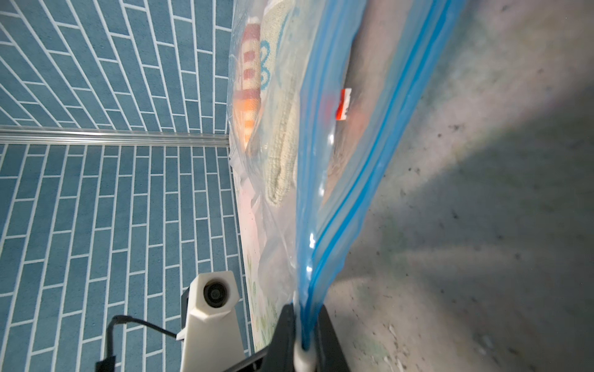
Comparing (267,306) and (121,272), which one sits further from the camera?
(121,272)

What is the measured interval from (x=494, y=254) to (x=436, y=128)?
4.6 centimetres

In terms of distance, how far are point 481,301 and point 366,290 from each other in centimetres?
6.3

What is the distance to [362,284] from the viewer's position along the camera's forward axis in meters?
0.132

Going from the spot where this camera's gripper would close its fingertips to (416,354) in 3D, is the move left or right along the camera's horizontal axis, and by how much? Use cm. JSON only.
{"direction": "right", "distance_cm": 5.5}

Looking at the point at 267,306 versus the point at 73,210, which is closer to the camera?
the point at 267,306

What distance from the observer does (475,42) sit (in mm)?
70

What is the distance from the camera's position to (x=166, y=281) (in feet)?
1.880

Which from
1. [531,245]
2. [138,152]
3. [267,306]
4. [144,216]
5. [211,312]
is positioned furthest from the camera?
[138,152]

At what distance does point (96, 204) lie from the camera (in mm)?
591

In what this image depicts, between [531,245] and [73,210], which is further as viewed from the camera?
[73,210]

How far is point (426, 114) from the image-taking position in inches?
3.41

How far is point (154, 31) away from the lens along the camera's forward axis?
45.3cm

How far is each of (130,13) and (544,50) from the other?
619 mm

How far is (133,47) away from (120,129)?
0.298 m

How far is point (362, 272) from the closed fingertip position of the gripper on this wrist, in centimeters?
5.3

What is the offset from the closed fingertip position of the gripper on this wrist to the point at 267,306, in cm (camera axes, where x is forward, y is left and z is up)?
(27.2, 5.7, -13.5)

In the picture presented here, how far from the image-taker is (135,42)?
464 mm

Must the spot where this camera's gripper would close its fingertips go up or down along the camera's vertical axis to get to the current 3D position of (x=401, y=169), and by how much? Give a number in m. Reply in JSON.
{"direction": "up", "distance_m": 0.061}

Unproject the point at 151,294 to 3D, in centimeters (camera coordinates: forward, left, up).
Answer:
(55.0, 39.1, -24.9)

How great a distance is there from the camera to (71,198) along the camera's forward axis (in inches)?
22.71

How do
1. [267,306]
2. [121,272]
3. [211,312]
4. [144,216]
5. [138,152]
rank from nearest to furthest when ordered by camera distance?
[211,312]
[267,306]
[121,272]
[144,216]
[138,152]

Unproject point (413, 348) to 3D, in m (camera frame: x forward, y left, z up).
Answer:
(0.100, -0.055, -0.070)

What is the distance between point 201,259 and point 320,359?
0.648 meters

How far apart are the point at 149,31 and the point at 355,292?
617mm

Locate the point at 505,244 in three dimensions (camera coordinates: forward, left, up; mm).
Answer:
(67, -66, -15)

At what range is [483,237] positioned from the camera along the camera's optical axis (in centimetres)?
7.2
